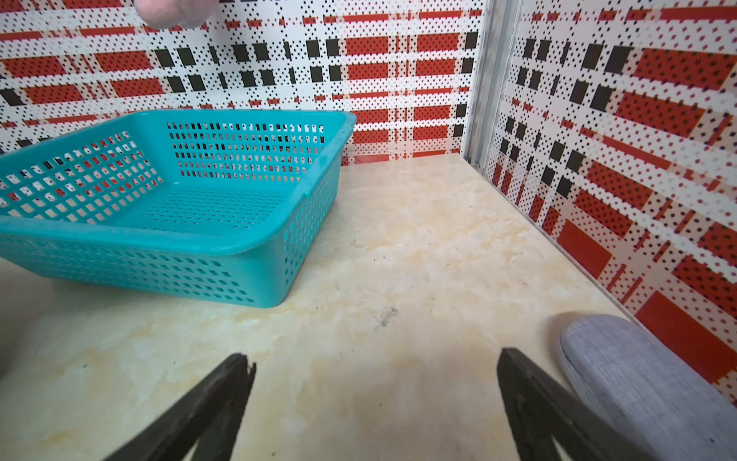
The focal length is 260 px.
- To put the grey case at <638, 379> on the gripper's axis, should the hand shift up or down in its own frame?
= down
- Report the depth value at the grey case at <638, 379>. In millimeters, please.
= 152
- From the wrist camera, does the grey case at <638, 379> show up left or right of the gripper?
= right
